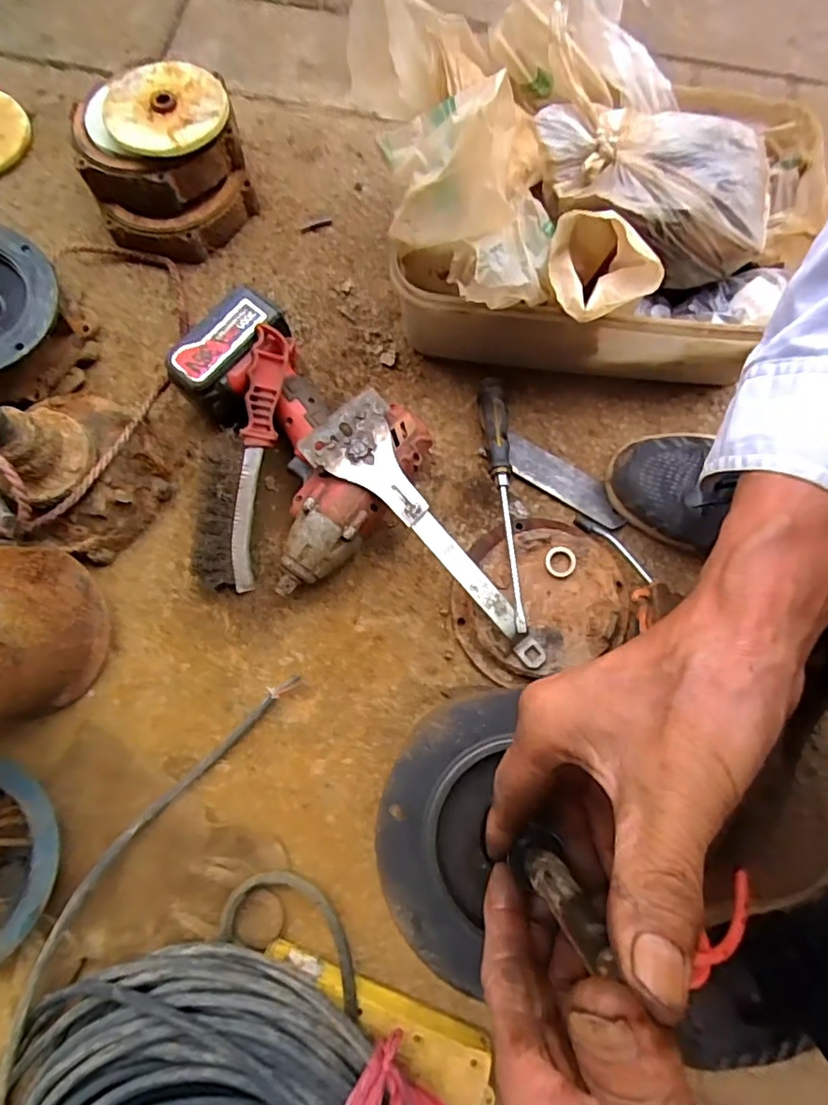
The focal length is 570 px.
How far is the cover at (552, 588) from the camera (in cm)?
49.4
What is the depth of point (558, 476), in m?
0.538
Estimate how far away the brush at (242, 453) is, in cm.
49.6
